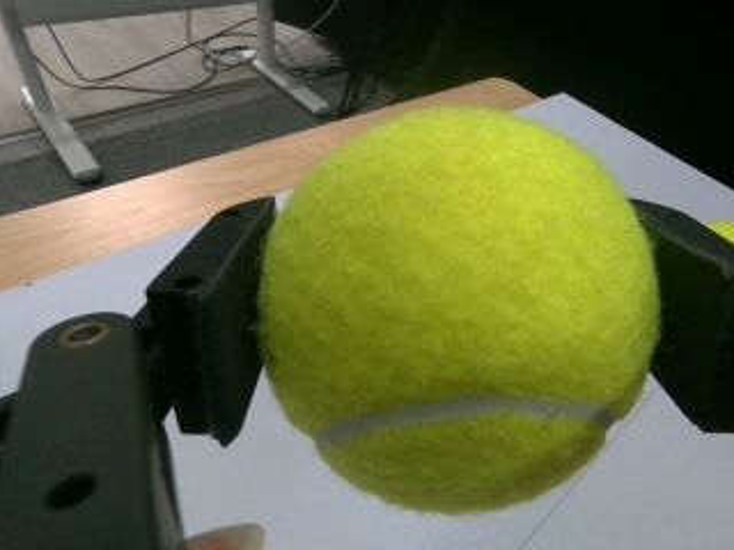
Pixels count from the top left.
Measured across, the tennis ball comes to 52 mm.
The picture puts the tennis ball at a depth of 52 mm.
